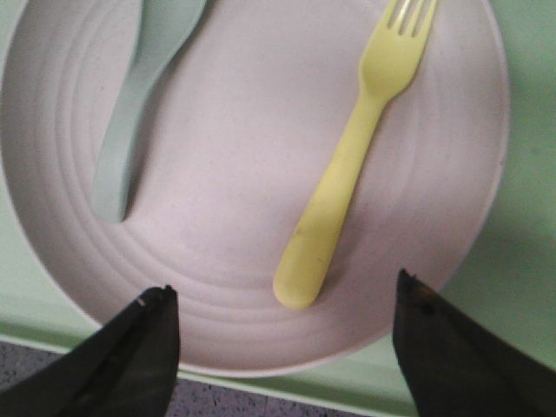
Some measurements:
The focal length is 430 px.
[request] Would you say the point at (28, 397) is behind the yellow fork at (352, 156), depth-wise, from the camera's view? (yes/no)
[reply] No.
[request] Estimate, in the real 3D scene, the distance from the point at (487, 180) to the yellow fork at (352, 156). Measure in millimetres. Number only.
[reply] 58
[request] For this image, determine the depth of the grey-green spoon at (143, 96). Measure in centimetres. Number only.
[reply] 21
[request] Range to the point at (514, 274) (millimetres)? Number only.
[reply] 201
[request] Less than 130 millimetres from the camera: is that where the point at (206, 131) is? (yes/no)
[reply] No.
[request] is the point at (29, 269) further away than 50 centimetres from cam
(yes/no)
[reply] No.
